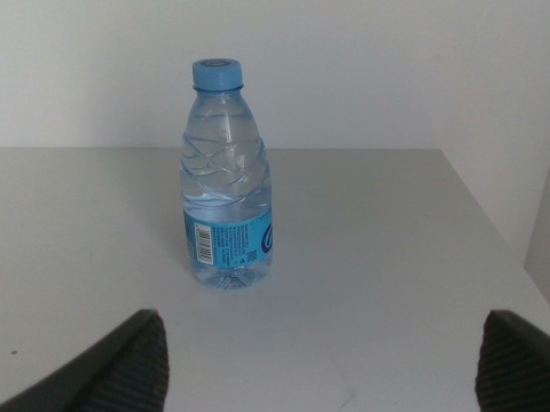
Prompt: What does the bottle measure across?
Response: 6.2 cm

